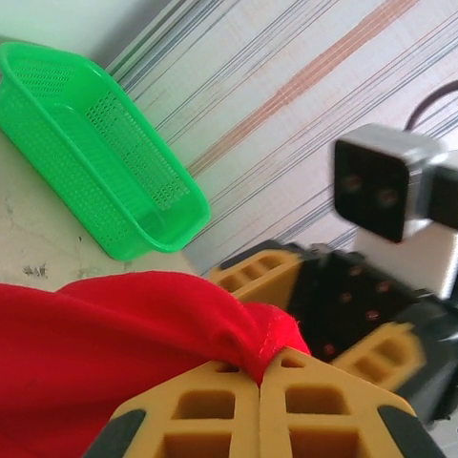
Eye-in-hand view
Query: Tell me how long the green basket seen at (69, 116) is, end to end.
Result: 369 mm
